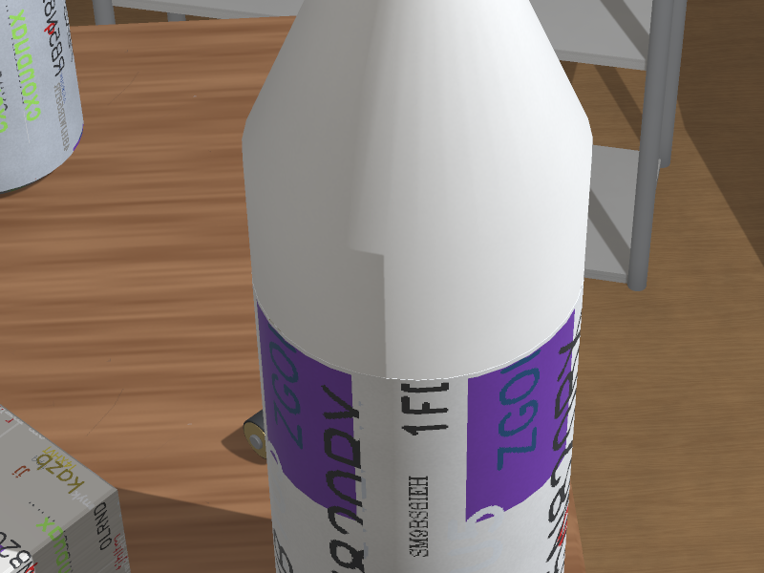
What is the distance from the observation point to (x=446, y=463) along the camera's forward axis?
0.46m

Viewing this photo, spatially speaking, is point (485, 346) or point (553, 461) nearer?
point (485, 346)

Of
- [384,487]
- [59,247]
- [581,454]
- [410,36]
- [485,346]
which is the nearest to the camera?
[410,36]

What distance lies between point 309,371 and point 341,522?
0.05 meters

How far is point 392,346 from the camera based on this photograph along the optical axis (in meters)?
0.43

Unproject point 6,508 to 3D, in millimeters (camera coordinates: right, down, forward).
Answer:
(-94, 56, 515)

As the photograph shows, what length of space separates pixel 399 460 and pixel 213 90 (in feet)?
1.08

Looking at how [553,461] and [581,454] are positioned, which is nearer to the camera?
[553,461]

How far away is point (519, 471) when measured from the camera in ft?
1.55

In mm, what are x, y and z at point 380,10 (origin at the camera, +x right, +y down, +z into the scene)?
(0, -54, 400)

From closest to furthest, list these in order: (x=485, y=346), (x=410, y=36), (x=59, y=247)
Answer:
1. (x=410, y=36)
2. (x=485, y=346)
3. (x=59, y=247)

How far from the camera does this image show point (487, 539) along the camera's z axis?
0.48 m

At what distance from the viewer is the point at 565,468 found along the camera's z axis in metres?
0.50

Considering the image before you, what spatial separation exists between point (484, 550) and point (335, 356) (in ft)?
0.24

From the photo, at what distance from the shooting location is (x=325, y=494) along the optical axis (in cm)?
47.7

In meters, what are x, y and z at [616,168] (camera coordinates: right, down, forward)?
(0.242, -0.122, 2.119)

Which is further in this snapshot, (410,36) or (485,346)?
(485,346)

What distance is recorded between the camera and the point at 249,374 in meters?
0.65

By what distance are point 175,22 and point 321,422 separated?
365 millimetres

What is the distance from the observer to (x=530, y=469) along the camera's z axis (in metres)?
0.47

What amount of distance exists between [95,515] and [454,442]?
0.11 m

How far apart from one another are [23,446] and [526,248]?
0.17m

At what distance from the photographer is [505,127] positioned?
1.354 ft
